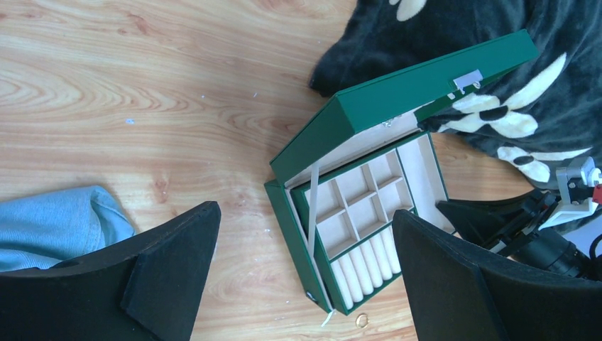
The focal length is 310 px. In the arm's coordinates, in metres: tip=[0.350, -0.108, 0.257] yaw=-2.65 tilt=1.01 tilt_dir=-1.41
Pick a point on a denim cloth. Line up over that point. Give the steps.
Denim cloth: pixel (61, 224)
Spot straight below the gripper: (213, 197)
Offset right in the picture ≈ -0.139 m
Offset up in the picture ≈ -0.024 m
Picture right, in the arm's axes = (cos(yaw), sin(yaw)) = (cos(-2.65), sin(-2.65)) = (-0.882, -0.472)
Picture up, in the arm's axes = (-sin(yaw), cos(yaw)) = (0.472, -0.882)
Move = offset right × picture right + offset up × picture up = -0.139 × (-0.882, -0.472) + (-0.024) × (0.472, -0.882) = (0.111, 0.087) m
Target = tip + move = (0.350, -0.108) + (0.111, 0.087) = (0.461, -0.021) m
Distance to move = √(0.111² + 0.087²) = 0.141 m
Lined up before moving (within 0.02 m)? 0.141 ≥ 0.02, so no
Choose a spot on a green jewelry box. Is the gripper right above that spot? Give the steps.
Green jewelry box: pixel (356, 166)
Spot straight below the gripper: (213, 197)
Offset right in the picture ≈ 0.148 m
Offset up in the picture ≈ 0.040 m
Picture right, in the arm's axes = (cos(yaw), sin(yaw)) = (cos(-2.65), sin(-2.65)) = (-0.882, -0.472)
Picture up, in the arm's axes = (-sin(yaw), cos(yaw)) = (0.472, -0.882)
Move = offset right × picture right + offset up × picture up = 0.148 × (-0.882, -0.472) + 0.040 × (0.472, -0.882) = (-0.112, -0.105) m
Target = tip + move = (0.350, -0.108) + (-0.112, -0.105) = (0.238, -0.213) m
Distance to move = √((-0.112)² + (-0.105)²) = 0.154 m
Lined up (within 0.02 m)? 0.154 ≥ 0.02, so no
